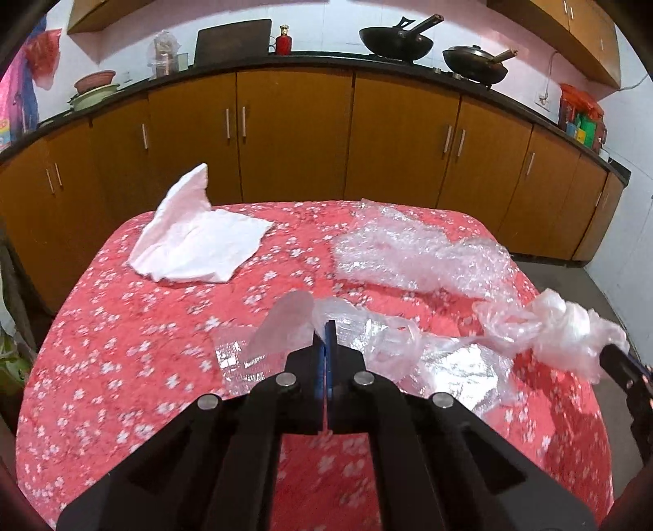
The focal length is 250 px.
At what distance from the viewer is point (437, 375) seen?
124mm

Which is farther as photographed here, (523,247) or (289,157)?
(523,247)

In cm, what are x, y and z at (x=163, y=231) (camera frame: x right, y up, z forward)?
(-17.2, 3.5, 22.4)

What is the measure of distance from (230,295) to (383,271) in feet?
0.427

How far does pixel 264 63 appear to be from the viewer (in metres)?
0.583

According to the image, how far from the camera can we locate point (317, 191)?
2.918 feet

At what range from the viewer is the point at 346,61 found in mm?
582

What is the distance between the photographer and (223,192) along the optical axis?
0.878 m

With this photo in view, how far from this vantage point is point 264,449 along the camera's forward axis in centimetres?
4.7

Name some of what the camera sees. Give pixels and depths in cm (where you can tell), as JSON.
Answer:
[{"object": "red floral cloth", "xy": [123, 368], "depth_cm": 13.1}, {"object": "bag", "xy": [567, 331]}]

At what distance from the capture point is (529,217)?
2.993 feet

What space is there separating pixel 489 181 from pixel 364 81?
622mm

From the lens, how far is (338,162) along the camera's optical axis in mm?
815

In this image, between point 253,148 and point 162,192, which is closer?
point 253,148

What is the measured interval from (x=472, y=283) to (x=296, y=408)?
175 mm

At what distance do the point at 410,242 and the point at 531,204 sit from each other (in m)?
1.148

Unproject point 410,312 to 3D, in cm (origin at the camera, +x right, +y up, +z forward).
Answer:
(6.9, -3.9, 19.5)

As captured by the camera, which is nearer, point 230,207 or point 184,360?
point 184,360
